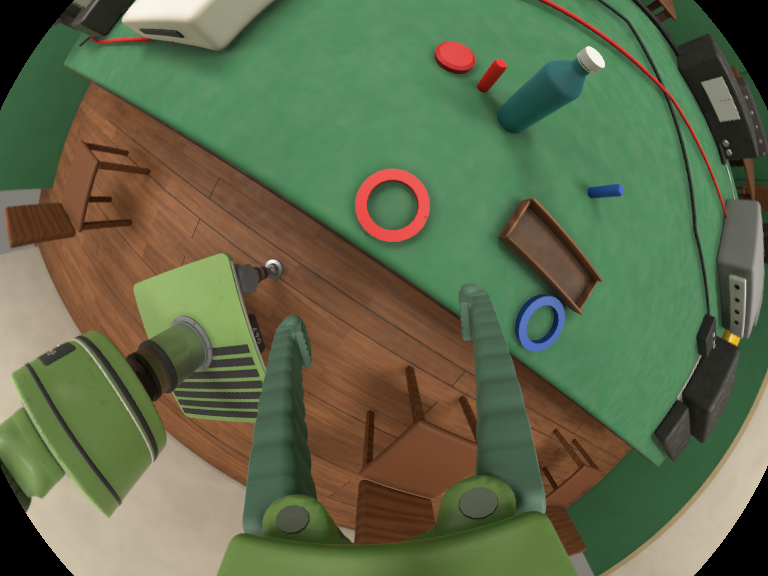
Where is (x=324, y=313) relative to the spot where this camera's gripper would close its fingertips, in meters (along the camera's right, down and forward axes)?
(-0.281, 0.091, 0.953)

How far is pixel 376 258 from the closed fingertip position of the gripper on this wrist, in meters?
0.213

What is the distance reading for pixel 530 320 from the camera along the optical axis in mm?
405

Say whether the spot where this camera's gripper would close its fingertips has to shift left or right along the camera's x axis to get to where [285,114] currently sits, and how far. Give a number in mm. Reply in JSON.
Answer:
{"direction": "left", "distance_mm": 158}

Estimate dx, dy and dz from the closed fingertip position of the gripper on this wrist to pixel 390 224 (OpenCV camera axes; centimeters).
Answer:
(1.1, -12.3, 13.6)

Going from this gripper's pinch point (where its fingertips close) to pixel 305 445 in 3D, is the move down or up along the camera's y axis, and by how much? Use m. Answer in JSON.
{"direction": "down", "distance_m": 0.040}

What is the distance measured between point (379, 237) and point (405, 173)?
100mm

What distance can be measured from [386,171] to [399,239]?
10.0 centimetres

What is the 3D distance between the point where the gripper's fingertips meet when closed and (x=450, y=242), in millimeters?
201

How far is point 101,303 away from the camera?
1170 millimetres

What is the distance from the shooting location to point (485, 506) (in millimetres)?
39

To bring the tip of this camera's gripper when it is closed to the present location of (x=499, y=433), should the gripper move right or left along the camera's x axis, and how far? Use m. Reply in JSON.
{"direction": "right", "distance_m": 0.037}

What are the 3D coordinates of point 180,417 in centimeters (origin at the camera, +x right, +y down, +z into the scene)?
(-161.4, 102.7, 138.1)

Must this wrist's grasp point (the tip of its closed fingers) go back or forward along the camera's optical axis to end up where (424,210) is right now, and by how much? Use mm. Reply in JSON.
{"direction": "forward", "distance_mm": 117}

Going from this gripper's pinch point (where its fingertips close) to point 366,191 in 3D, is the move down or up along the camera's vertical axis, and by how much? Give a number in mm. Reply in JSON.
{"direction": "up", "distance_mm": 166}

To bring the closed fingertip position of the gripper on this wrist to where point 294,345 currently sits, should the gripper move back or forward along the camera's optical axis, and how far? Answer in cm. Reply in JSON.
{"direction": "back", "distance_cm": 5.1}

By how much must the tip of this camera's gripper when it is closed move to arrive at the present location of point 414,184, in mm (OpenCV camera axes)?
(44, -176, 108)

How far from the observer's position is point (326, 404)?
4.284ft

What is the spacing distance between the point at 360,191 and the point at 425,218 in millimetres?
100

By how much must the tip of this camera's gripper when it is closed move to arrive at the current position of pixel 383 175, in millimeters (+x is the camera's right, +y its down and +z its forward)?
(0, -189, 105)
